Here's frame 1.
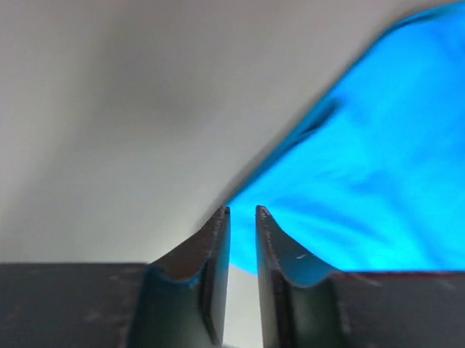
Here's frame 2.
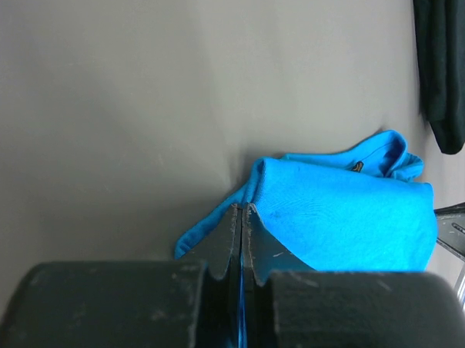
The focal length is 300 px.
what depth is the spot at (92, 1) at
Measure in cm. roughly 9.8 cm
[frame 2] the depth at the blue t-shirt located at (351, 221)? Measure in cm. roughly 19.6 cm
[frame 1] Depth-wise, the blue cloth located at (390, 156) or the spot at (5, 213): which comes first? the spot at (5, 213)
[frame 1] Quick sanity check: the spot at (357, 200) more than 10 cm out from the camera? yes
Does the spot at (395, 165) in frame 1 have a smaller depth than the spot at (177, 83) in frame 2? no
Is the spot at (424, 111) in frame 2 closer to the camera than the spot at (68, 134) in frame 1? no
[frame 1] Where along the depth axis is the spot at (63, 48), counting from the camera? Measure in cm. roughly 15.7 cm
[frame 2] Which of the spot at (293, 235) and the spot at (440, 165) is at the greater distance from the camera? the spot at (440, 165)
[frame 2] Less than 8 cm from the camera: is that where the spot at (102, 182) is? no
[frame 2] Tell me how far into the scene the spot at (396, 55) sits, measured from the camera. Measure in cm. roughly 26.4 cm
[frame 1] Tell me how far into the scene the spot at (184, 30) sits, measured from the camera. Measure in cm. roughly 16.7 cm
